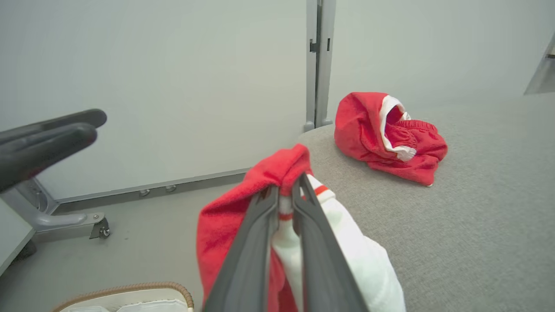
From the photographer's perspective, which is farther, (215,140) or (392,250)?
(215,140)

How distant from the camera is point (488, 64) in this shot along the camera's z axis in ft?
2.488

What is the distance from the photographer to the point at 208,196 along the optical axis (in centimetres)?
81.5

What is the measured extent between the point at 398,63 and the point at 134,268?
1030 millimetres

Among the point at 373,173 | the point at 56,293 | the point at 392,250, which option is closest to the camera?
the point at 392,250

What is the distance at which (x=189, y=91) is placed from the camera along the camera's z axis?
0.631m

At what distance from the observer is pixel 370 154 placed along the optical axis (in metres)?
0.312

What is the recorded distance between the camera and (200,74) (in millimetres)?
614

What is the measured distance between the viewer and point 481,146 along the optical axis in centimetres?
33.3

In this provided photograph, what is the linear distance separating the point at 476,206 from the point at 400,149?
0.107 meters

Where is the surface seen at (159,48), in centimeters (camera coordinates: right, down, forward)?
(-31.3, -28.7, 55.8)

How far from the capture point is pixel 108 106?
23.83 inches

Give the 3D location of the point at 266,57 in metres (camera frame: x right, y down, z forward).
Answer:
(-0.032, -0.290, 0.626)

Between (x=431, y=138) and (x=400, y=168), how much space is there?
68mm

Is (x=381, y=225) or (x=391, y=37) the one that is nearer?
(x=381, y=225)

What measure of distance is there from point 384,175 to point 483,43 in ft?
2.682

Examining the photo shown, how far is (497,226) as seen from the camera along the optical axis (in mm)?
219
